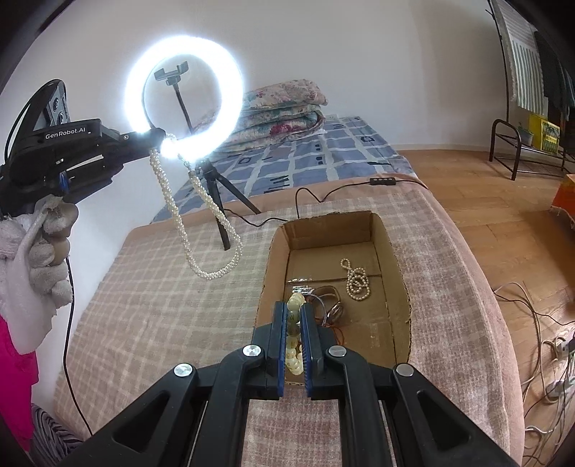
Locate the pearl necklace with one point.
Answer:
(212,275)

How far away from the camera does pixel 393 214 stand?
0.425 meters

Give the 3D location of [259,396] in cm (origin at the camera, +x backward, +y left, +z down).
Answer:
(-6.3, 1.0, 4.9)

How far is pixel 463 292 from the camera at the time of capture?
24.8cm

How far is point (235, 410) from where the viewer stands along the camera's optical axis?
0.152 ft

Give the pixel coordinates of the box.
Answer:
(389, 252)

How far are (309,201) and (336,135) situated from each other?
0.698m

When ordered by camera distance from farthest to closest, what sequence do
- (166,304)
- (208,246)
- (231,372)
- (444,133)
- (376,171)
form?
(444,133) → (376,171) → (208,246) → (166,304) → (231,372)

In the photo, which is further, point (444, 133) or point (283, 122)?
point (444, 133)

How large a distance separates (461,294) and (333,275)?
0.209m

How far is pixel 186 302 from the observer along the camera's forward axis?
0.390 metres

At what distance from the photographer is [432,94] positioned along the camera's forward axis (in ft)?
3.524

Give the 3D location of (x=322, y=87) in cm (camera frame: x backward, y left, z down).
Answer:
(-121.9, -22.9, -113.0)

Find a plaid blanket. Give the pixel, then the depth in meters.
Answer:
(162,287), 0.441 meters

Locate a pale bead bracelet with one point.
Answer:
[293,345]

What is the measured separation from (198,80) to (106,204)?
116.7 cm

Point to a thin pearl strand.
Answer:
(354,282)

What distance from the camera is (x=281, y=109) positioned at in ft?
3.123

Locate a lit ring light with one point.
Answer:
(183,97)

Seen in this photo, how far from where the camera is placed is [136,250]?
23.93 inches

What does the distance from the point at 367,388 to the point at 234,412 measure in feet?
0.125

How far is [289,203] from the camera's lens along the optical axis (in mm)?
557

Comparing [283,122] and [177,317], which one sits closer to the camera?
[177,317]
